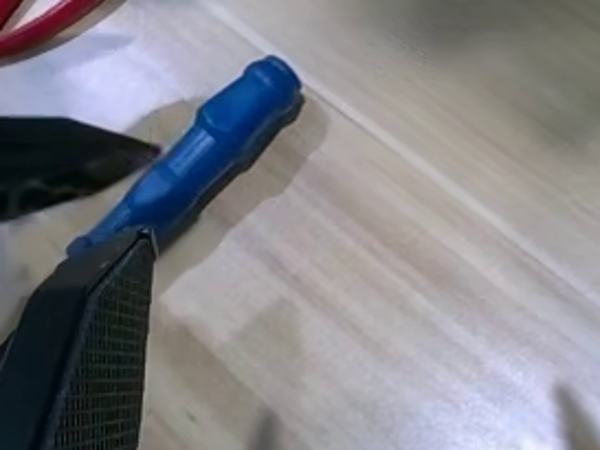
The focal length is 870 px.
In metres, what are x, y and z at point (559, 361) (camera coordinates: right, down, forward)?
(0.071, 0.037, 0.233)

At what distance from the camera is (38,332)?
98 mm

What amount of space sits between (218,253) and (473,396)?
8.6 cm

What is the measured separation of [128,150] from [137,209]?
1.8 centimetres

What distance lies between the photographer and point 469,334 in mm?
240

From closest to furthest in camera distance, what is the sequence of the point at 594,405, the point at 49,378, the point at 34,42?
the point at 49,378 < the point at 594,405 < the point at 34,42

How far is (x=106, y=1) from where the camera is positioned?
30.1 centimetres

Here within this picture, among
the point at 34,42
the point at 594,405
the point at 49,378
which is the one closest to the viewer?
the point at 49,378

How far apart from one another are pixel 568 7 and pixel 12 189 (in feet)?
0.575

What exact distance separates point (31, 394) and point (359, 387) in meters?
0.161

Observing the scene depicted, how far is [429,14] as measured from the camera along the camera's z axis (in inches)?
10.83

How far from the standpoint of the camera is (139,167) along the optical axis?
26.7 centimetres

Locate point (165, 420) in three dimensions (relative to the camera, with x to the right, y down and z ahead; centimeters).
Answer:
(-3.8, 5.6, 25.0)

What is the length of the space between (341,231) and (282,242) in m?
0.018

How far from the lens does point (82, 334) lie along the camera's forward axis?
0.098m

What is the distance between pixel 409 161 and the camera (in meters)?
0.261

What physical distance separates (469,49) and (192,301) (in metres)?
0.116

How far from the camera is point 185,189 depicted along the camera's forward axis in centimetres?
25.2

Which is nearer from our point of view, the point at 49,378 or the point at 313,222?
the point at 49,378

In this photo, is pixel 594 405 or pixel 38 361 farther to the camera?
pixel 594 405

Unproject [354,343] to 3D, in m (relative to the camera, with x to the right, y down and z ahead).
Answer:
(0.016, 0.033, 0.246)

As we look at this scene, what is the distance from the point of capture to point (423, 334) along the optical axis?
0.243m

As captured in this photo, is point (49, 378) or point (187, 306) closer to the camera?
point (49, 378)
